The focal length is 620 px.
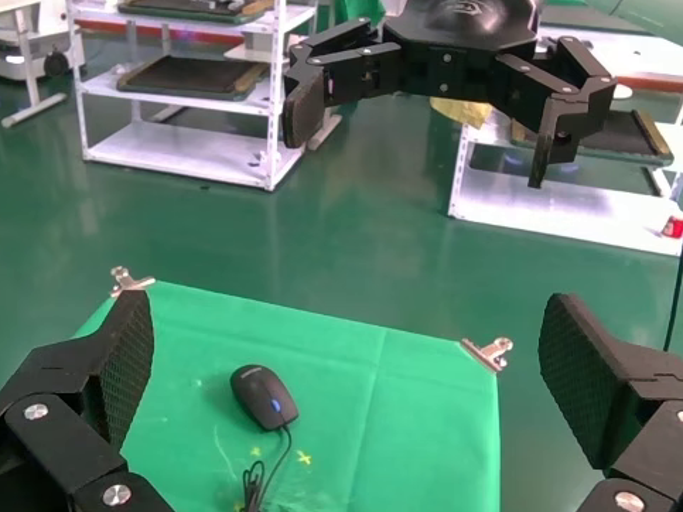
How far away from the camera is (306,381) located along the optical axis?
2.787 feet

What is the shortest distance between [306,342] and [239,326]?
0.11 metres

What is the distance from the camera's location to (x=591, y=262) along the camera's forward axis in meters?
2.63

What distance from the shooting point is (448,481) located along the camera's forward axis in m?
0.72

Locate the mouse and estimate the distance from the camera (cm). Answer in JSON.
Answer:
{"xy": [263, 396], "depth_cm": 77.2}

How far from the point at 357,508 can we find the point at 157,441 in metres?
0.25

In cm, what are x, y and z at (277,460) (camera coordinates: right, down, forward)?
(-7.7, 24.5, 72.7)

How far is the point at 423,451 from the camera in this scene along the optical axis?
758 millimetres

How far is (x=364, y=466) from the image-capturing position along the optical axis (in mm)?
730

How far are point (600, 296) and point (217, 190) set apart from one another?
5.772 ft

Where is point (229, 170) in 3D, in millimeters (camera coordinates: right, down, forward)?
(-564, -429, 3086)

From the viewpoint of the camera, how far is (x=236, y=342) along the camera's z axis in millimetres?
906

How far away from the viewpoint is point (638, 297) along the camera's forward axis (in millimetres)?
2420

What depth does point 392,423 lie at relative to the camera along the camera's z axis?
79.3 cm

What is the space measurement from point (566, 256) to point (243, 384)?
2164 mm

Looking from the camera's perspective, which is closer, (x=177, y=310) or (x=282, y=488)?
(x=282, y=488)
